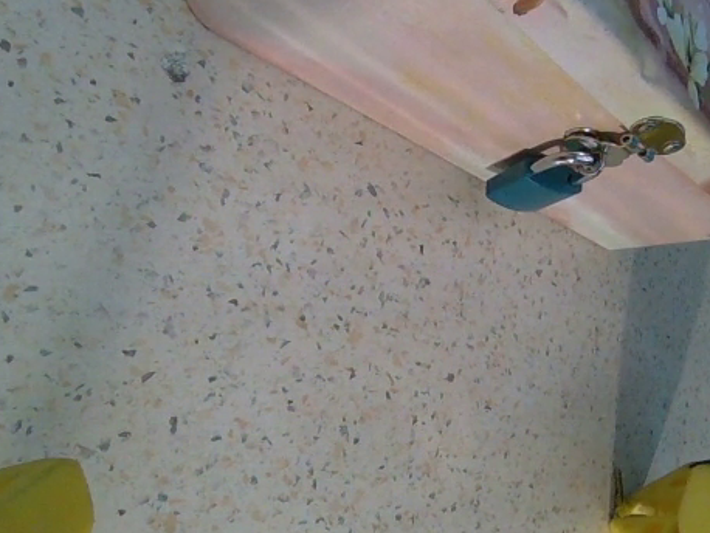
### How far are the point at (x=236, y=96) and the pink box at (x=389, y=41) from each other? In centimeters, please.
I get 4.7 cm.

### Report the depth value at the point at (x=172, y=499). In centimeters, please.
It's 15.3 cm away.

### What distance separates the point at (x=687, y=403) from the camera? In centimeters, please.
Roughly 34.3 cm from the viewpoint.

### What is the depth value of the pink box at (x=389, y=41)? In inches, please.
Its depth is about 6.2 in.

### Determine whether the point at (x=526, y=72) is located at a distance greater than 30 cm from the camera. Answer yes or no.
No

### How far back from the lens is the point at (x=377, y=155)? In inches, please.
8.1 in.

